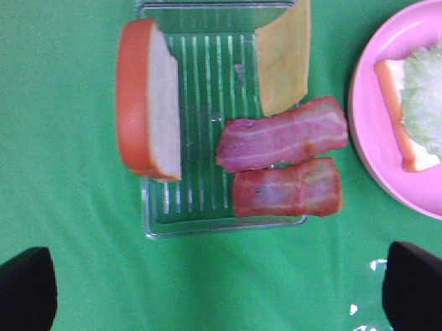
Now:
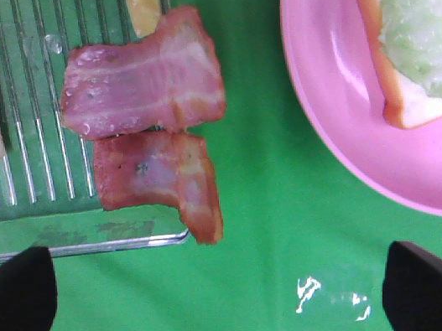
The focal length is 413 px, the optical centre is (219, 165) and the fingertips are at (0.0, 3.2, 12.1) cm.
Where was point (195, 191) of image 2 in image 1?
[322, 188]
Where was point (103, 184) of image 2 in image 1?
[237, 200]
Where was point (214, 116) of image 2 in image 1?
[339, 145]
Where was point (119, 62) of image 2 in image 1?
[254, 129]
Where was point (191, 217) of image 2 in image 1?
[313, 206]
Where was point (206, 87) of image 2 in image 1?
[336, 132]
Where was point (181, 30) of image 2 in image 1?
[321, 107]
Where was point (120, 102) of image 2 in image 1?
[251, 152]
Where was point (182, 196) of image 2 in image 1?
[304, 197]
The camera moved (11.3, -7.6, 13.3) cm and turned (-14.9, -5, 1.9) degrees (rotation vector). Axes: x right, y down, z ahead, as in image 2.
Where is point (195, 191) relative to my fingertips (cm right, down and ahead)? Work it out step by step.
In image 1: (322, 188)
Lens distortion: small
With the camera's turn undone = (322, 188) rotated by (14.9, 5, -1.9) degrees = (363, 74)
Shift in x = 363 − 195 = 168 px
Pixels from centre = 363 − 219 = 144 px
Depth = (focal length × move right − pixels from centre × move ahead) / shift = (413 × 11.3 − 144 × 13.3) / 168 = (4666.9 − 1915.2) / 168 = 2751.7 / 168 = 16.4 cm
Right of the camera = (x − centre x) × depth / focal length = (195 − 219) × 16.4 / 413 = -1.0 cm
Down from the camera = (y − centre y) × depth / focal length = (191 − 165) × 16.4 / 413 = 1.0 cm
Offset = (right, down, depth) − fingertips = (-1.0, 1.0, 16.4) − (0.0, 3.2, 12.1) = (-1.0, -2.2, 4.3) cm
Between the fingers? no
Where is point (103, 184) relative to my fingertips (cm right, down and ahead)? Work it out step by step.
In image 1: (237, 200)
Lens distortion: small
With the camera's turn undone = (237, 200) rotated by (14.9, 5, -1.9) degrees = (273, 90)
Shift in x = 273 − 103 = 170 px
Pixels from centre = 273 − 219 = 54 px
Depth = (focal length × move right − pixels from centre × move ahead) / shift = (413 × 11.3 − 54 × 13.3) / 170 = (4666.9 − 718.2) / 170 = 3948.7 / 170 = 23.2 cm
Right of the camera = (x − centre x) × depth / focal length = (103 − 219) × 23.2 / 413 = -6.5 cm
Down from the camera = (y − centre y) × depth / focal length = (184 − 165) × 23.2 / 413 = 1.1 cm
Offset = (right, down, depth) − fingertips = (-6.5, 1.1, 23.2) − (0.0, 3.2, 12.1) = (-6.5, -2.1, 11.1) cm
Between the fingers? no
